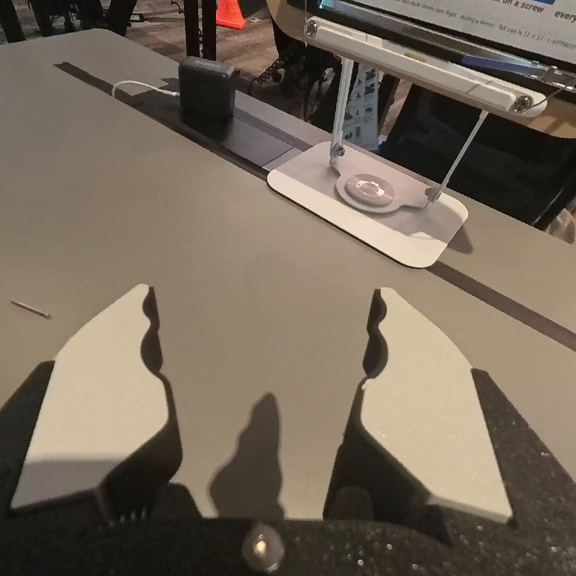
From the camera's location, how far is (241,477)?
0.217 m

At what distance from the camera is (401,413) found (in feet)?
0.246

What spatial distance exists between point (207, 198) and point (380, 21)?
22.8 cm

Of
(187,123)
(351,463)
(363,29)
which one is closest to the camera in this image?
(351,463)

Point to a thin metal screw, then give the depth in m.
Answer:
(30, 308), 0.267 m

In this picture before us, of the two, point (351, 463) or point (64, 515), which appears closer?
point (64, 515)

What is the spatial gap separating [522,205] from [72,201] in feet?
3.608

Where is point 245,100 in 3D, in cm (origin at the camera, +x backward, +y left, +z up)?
(-58.5, 7.5, 30.5)

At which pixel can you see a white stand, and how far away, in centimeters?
(370, 207), 42.9 centimeters

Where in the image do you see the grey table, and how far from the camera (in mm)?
(122, 211), 362 mm

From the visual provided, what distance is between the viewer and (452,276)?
383 mm

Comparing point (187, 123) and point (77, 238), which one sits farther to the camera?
point (187, 123)

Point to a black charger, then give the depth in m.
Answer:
(206, 92), 0.502 m

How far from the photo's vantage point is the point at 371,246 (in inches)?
15.34

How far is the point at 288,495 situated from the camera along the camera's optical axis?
215mm

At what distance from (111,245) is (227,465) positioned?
23.5 cm

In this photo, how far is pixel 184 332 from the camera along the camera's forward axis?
28.0cm

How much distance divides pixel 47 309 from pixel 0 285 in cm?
5.1

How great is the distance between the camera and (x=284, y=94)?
2.467 meters

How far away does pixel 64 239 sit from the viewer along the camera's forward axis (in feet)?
1.060

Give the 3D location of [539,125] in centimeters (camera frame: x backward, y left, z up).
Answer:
(-29.9, -19.7, 12.8)
